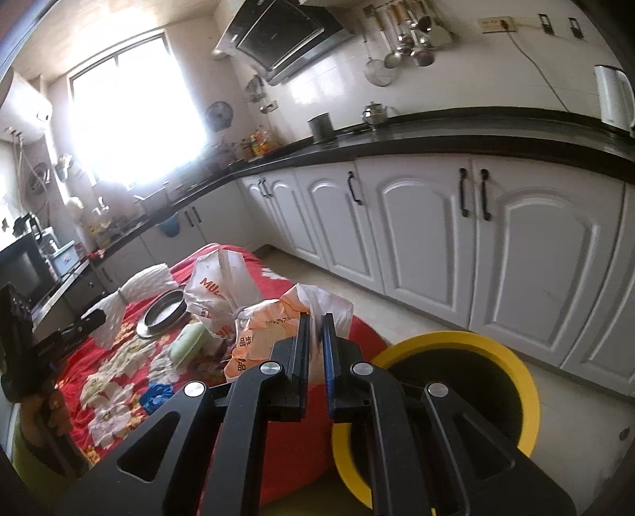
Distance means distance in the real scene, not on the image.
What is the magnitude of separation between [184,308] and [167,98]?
223.9 centimetres

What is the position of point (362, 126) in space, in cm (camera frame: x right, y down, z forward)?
(26.1, -74.4, 118.9)

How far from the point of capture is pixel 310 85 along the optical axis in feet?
4.361

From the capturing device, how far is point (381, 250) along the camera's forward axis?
895 mm

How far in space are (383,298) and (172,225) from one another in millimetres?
1417

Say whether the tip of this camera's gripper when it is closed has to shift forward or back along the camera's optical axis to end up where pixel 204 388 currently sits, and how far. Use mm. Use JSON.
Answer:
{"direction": "back", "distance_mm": 61}

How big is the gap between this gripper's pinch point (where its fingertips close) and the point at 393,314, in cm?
99.2

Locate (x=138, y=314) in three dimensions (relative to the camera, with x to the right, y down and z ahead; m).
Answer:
(-0.505, 0.153, 0.546)

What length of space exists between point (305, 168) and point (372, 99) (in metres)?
0.610

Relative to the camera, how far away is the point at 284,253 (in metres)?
1.866

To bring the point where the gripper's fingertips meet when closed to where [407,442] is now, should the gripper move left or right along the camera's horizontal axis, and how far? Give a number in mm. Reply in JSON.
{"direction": "right", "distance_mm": 24}

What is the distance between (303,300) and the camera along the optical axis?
0.413 ft

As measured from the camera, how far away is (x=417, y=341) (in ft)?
1.063

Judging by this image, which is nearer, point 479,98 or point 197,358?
point 197,358

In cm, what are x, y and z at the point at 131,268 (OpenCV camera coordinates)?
(-131.6, 5.6, 138.0)

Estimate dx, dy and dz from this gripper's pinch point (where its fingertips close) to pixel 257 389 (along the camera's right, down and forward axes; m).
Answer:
(-0.020, 0.005, -0.059)

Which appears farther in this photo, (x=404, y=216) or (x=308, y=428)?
(x=404, y=216)

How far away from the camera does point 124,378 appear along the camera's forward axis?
33.9 cm

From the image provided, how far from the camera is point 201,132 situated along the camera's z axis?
186.7cm

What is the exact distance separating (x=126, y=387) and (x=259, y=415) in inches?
19.27

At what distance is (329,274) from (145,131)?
6.716 feet

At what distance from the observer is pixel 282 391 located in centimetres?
7.6

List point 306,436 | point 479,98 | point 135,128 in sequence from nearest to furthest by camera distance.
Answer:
point 306,436 → point 479,98 → point 135,128

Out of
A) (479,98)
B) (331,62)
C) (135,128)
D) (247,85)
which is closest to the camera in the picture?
(479,98)

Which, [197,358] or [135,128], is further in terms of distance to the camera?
[135,128]

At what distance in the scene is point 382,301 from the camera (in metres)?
1.132
